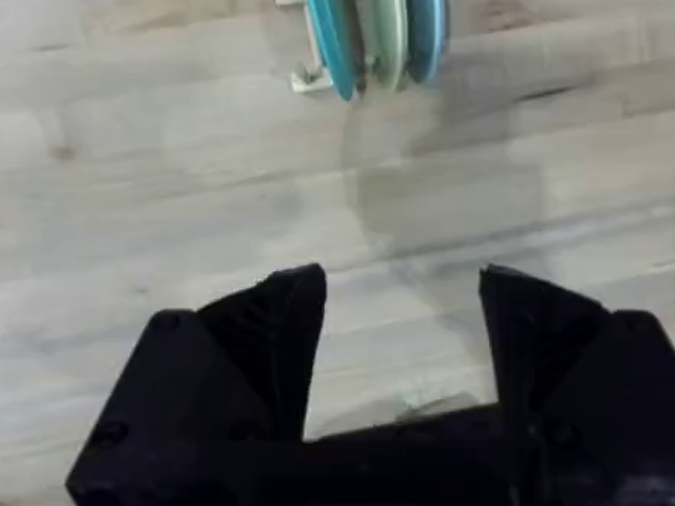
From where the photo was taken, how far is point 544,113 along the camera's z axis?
462mm

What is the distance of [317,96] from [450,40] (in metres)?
0.120

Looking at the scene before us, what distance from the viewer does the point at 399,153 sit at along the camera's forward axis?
18.70 inches

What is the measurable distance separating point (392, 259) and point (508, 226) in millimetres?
108

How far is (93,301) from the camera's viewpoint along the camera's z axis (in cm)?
51.3

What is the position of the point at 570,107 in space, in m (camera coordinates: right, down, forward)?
(0.201, -0.126, 0.460)

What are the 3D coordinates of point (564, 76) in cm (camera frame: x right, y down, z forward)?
(19.4, -15.1, 45.5)

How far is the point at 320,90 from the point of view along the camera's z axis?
467 millimetres

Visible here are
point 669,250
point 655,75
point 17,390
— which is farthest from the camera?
point 17,390

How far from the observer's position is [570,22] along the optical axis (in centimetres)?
44.6

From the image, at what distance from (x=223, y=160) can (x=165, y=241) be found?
87mm

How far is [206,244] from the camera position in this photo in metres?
0.498

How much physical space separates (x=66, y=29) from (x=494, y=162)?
1.201ft

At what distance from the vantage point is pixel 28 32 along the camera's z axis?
46.9 cm

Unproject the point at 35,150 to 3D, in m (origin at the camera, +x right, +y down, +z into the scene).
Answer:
(-0.247, -0.086, 0.488)

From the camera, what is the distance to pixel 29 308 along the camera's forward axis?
20.32 inches

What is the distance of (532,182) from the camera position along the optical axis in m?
0.475

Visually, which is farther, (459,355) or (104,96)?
(459,355)

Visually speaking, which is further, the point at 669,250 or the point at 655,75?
the point at 669,250

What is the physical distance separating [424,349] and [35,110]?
1.265ft

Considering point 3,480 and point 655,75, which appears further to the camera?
point 3,480

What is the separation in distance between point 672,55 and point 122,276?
51.2 cm

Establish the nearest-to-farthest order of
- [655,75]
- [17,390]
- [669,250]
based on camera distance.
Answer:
1. [655,75]
2. [669,250]
3. [17,390]
